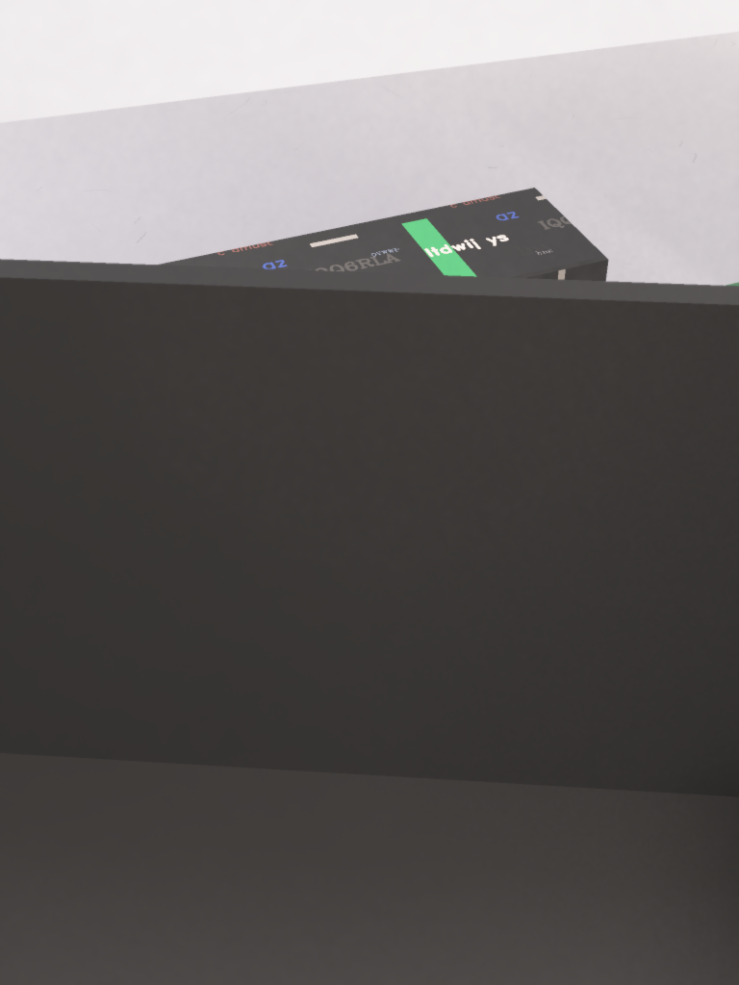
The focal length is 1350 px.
**Need depth of the point at (109, 894) from the camera.
[A] 43.1 cm [B] 25.8 cm**
[B] 25.8 cm

**How far are the point at (128, 942) and the point at (109, 894) from each other in centimetres?**
1.1 cm

**Say the depth of the point at (128, 942).
[A] 25.0 cm [B] 16.4 cm**
[A] 25.0 cm

